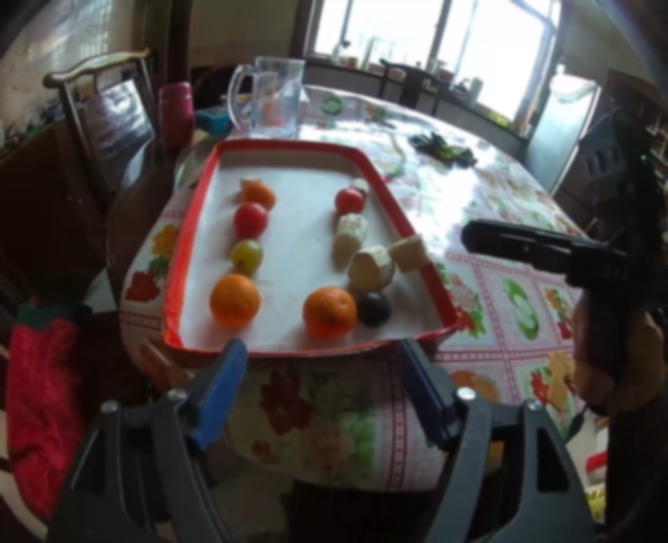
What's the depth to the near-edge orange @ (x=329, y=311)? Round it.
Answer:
0.16 metres
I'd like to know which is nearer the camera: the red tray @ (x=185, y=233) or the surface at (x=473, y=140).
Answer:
The red tray @ (x=185, y=233)
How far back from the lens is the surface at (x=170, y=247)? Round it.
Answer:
0.21 metres
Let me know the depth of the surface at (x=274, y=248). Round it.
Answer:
0.23 metres
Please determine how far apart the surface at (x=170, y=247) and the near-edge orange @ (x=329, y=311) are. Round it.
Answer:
0.17 metres
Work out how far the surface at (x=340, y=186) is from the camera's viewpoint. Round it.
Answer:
0.32 metres
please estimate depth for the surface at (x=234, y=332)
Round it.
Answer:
0.17 metres
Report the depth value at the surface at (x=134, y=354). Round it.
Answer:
0.18 metres
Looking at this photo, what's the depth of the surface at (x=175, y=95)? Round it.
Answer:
0.34 metres
